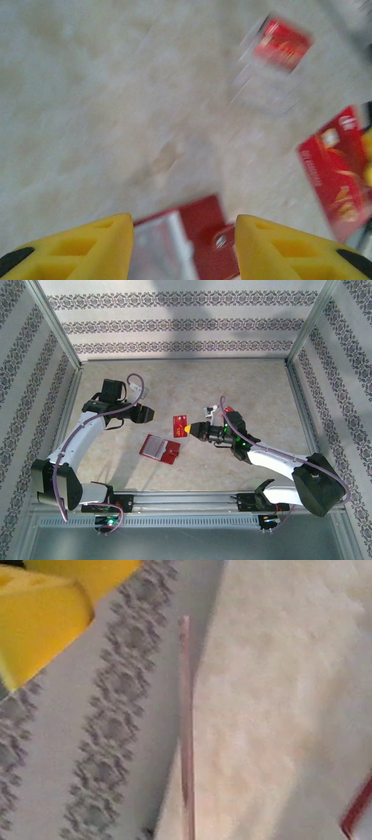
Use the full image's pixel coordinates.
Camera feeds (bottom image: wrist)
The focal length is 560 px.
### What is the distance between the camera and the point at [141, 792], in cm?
About 74.3 cm.

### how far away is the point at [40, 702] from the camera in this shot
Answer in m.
About 0.693 m from the camera.

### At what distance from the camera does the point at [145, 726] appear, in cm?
About 73.4 cm from the camera.

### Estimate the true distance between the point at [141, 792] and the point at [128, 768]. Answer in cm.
3.8 cm or so.

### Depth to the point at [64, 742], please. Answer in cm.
Close to 70.8 cm.

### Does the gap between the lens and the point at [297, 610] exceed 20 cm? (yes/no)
Yes

